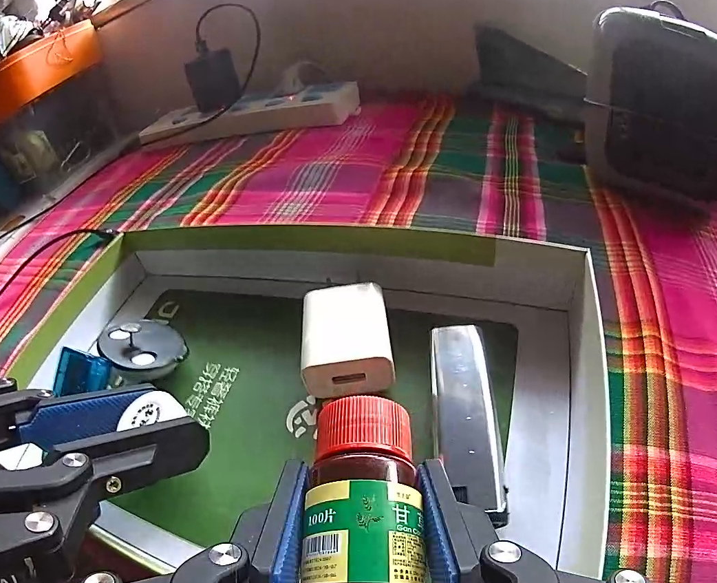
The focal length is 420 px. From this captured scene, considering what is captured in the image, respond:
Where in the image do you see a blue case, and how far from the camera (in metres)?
[83,370], 0.143 metres

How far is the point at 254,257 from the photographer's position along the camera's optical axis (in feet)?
0.672

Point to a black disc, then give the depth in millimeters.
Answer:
(142, 346), 170 millimeters

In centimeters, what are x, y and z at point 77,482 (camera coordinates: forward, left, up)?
(8.1, 7.2, -4.4)

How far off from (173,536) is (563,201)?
0.275 m

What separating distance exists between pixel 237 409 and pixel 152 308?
3.82 inches

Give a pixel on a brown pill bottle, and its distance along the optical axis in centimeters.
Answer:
(365, 525), 8.4 centimeters

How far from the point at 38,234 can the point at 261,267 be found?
0.333 meters

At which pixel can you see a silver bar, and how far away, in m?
[465,401], 0.135 m

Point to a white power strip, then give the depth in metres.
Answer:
(252, 112), 0.395 metres

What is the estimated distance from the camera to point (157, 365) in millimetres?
162

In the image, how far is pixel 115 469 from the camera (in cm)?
9.5

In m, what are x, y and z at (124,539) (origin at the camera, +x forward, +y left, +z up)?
(0.120, 0.089, -0.089)

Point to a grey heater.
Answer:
(671,105)

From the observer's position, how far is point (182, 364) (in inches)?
7.14

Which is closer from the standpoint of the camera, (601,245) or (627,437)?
(627,437)

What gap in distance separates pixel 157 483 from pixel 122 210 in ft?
0.923

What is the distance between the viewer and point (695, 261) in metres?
0.195

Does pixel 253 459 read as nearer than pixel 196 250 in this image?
Yes

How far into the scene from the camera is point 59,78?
417mm

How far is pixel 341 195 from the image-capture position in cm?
27.4

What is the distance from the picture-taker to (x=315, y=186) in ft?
0.946

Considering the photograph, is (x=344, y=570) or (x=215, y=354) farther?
(x=215, y=354)
